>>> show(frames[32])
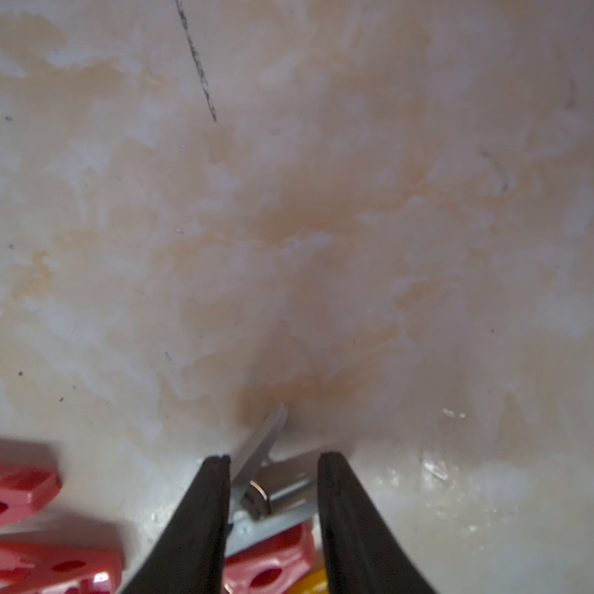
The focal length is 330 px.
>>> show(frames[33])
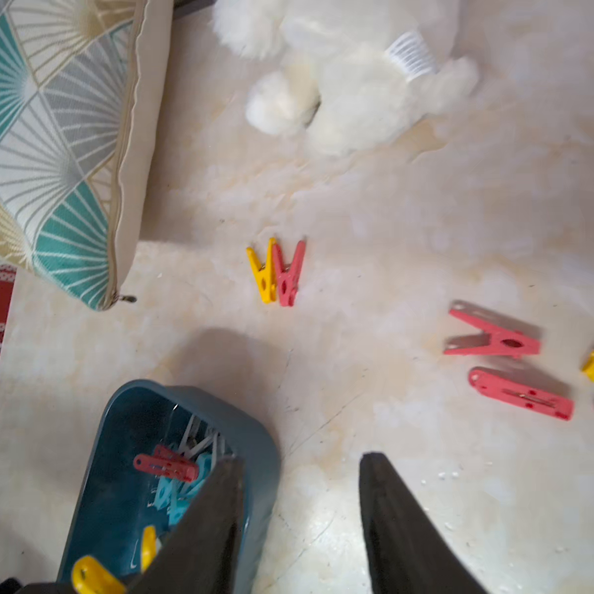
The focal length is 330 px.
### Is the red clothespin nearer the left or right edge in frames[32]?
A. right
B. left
B.

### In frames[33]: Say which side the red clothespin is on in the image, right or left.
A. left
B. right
B.

